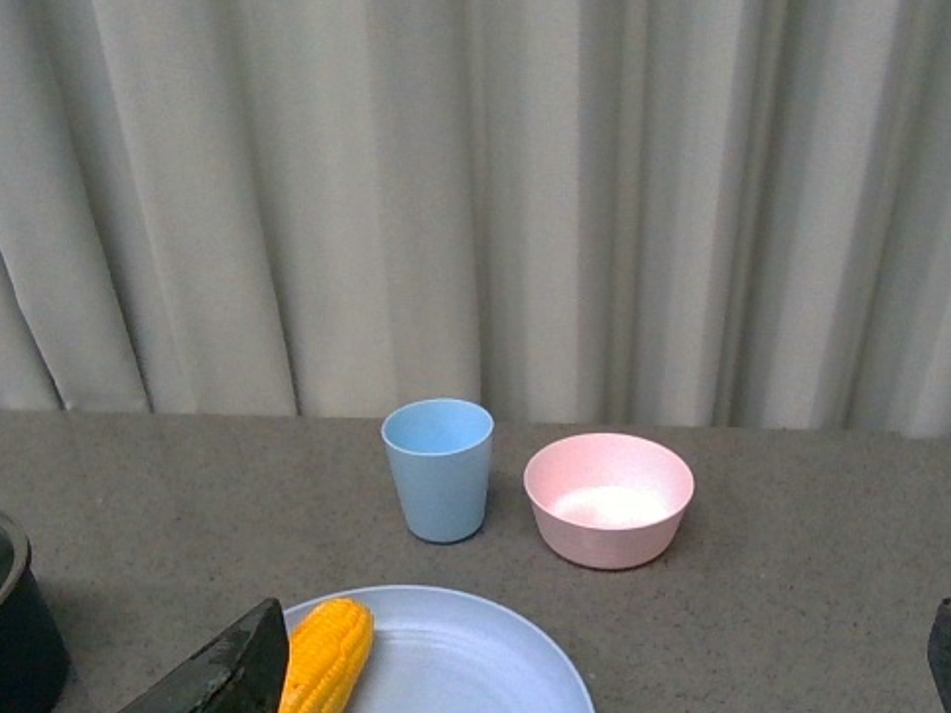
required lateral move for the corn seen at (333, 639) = left
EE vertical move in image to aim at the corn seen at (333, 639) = down
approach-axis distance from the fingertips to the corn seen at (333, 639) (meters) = 0.240
